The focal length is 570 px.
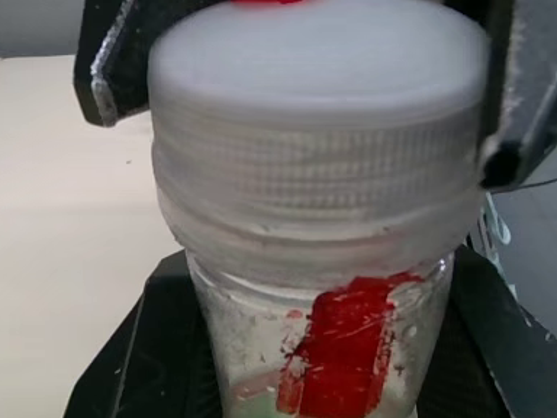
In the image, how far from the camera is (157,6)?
61 mm

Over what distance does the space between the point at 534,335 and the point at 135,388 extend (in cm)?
4.3

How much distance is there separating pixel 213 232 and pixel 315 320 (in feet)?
0.04

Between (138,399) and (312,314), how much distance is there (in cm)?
2.0

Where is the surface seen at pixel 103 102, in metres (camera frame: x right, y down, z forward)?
(-0.018, -0.011, 0.058)

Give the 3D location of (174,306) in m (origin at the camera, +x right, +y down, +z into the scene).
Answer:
(-0.012, 0.012, 0.068)

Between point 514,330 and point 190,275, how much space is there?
38mm

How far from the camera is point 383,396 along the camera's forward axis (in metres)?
0.07

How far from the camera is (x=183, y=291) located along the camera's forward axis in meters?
0.07

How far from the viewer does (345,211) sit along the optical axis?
0.173 ft

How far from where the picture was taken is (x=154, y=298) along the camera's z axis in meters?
0.07

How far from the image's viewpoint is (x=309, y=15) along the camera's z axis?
0.06 meters

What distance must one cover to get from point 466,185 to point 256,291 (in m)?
0.02

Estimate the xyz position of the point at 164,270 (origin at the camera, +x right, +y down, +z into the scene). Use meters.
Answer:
(-0.015, 0.008, 0.074)

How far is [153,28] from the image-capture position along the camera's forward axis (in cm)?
6.1

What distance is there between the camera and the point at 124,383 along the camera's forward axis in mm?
60

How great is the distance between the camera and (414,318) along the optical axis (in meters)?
0.06
